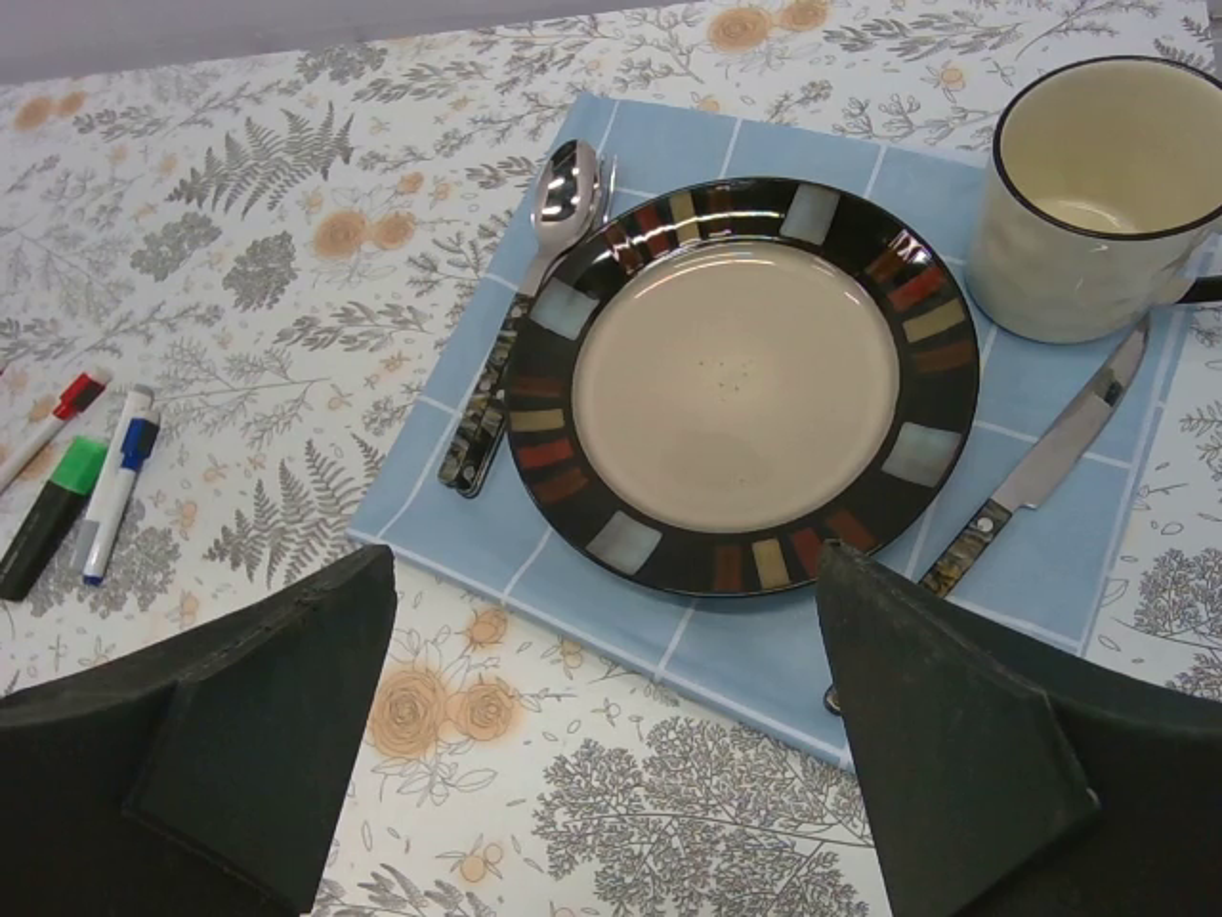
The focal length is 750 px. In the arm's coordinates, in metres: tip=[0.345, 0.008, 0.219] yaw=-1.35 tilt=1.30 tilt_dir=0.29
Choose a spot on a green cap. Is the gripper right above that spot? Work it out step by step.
Green cap: at (79, 469)
Going straight down, the gripper lands at: (718, 688)
Error right in the image: about -0.383 m
Error up in the image: about 0.141 m
Image right, in the arm's axes = (cos(yaw), sin(yaw)) = (cos(-1.35), sin(-1.35)) = (0.219, -0.976)
Image up, in the arm's axes = (-sin(yaw), cos(yaw)) = (0.976, 0.219)
Move = error right * image right + error up * image up = -0.383 * (0.219, -0.976) + 0.141 * (0.976, 0.219) = (0.054, 0.405) m
Target = tip + move = (0.345, 0.008) + (0.054, 0.405) = (0.399, 0.413) m
Length of the move = sqrt(0.054^2 + 0.405^2) = 0.409 m
Lined up (within 0.02 m)? 0.409 >= 0.02, so no
